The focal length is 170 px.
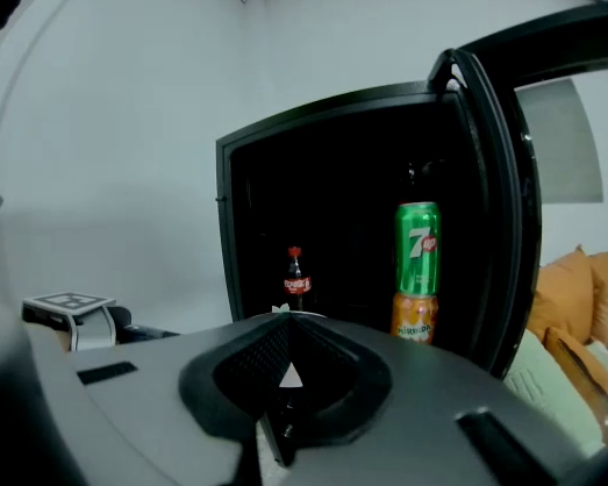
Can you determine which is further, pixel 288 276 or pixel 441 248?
pixel 288 276

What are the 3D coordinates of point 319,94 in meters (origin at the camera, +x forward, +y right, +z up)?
(0.486, 0.058, 0.505)

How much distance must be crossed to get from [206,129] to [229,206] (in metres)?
0.479

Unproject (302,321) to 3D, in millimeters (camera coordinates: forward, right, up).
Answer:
(97, 0, -45)

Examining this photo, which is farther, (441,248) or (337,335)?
(441,248)

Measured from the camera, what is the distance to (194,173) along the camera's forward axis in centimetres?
48.3

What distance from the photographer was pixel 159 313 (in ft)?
1.304

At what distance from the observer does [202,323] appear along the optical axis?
1.721 feet

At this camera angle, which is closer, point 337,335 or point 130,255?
point 337,335

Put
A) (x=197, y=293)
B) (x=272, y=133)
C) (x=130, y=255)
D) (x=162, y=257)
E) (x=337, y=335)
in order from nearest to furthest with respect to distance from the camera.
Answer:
(x=337, y=335)
(x=272, y=133)
(x=130, y=255)
(x=162, y=257)
(x=197, y=293)

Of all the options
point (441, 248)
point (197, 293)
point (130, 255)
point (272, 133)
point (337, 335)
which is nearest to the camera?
point (337, 335)

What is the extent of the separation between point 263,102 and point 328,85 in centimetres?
27.5

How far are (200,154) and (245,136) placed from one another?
1.290 feet

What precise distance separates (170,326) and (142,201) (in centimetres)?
36.9

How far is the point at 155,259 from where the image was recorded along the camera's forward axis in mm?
392

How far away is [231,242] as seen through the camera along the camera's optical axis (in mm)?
262

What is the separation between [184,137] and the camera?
0.434m

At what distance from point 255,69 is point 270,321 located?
0.995 meters

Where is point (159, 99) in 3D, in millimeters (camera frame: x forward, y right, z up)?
(336, -437, 434)

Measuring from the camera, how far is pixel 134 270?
0.340 m

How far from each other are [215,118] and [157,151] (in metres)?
0.276

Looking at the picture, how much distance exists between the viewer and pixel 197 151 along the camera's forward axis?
48.0cm

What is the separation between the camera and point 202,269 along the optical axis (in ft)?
1.720
